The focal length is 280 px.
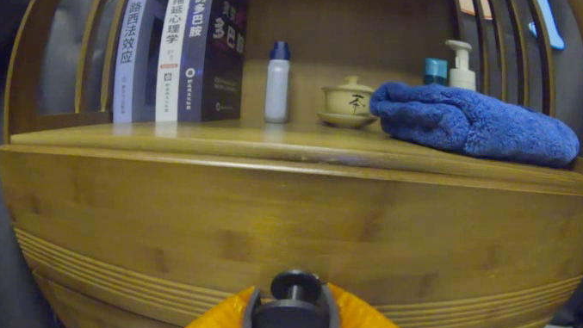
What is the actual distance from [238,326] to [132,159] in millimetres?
110

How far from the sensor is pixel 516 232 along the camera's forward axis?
0.128m

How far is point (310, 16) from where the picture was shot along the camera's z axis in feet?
1.526

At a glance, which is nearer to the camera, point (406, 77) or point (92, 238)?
point (92, 238)

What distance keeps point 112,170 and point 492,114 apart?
0.252 m

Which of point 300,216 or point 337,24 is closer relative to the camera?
point 300,216

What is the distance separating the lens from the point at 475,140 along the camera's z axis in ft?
0.540

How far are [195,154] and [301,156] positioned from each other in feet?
0.181

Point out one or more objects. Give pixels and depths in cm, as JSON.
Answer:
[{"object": "drawer", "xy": [296, 235], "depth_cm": 13.4}, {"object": "desk", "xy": [253, 142], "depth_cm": 14.5}]

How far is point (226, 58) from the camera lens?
1.337 ft

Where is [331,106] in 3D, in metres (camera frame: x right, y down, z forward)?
(0.056, -0.095, 0.395)

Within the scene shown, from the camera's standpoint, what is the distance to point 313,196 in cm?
13.1

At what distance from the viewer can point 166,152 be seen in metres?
0.144

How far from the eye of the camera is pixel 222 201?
0.134 meters

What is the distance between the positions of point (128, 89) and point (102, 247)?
27.0 cm

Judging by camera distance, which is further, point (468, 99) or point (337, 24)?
point (337, 24)

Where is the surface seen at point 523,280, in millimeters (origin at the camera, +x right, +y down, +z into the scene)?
(167, 90, 132)

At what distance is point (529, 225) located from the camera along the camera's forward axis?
0.127 meters
